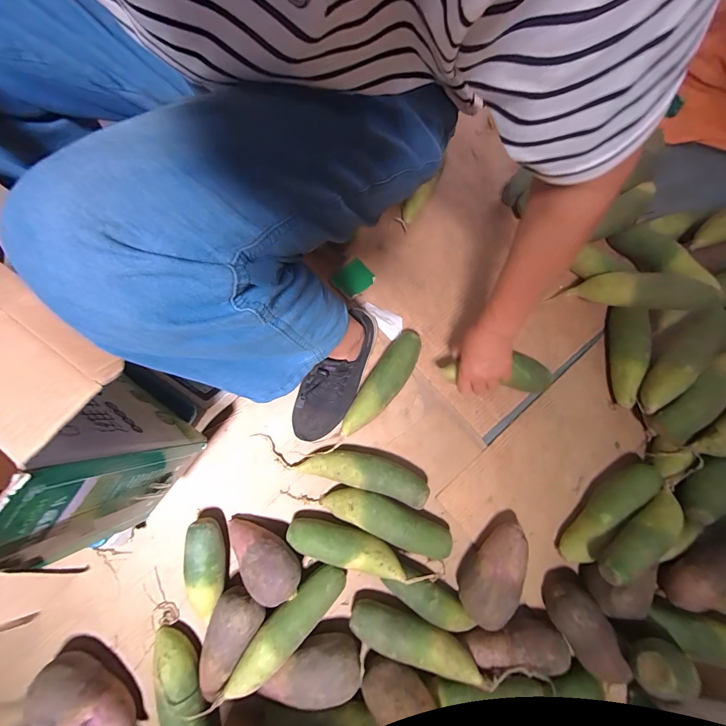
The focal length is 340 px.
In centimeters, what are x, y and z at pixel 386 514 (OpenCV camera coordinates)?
(3.6, 23.8, 53.3)

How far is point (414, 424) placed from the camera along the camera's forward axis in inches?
23.52

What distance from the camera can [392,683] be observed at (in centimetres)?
47.8

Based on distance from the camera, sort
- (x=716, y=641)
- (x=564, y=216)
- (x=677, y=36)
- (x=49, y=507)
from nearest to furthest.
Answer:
1. (x=677, y=36)
2. (x=49, y=507)
3. (x=564, y=216)
4. (x=716, y=641)

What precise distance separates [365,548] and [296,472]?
164 mm

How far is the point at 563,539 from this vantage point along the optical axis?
55.6cm

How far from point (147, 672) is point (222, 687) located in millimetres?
152

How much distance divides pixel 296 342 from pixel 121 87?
0.340 meters

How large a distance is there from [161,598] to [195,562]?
0.379 ft

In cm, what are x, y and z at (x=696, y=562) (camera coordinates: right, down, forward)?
(49.3, 29.5, 50.0)

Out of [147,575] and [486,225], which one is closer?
[147,575]

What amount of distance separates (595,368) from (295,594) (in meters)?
0.638

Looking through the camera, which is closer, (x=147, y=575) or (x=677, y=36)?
(x=677, y=36)

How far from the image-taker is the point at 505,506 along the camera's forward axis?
57.9 cm

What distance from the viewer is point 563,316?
0.636 m

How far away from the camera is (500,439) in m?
0.600

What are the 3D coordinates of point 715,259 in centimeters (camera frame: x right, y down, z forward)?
(67.9, -19.9, 65.4)

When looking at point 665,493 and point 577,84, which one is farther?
point 665,493

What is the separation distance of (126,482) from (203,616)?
11.43 inches

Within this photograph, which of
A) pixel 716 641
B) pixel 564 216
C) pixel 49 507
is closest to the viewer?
pixel 49 507

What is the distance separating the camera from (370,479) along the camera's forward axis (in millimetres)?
538

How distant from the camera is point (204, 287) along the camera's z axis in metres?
0.201

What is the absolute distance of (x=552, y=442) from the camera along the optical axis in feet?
1.987
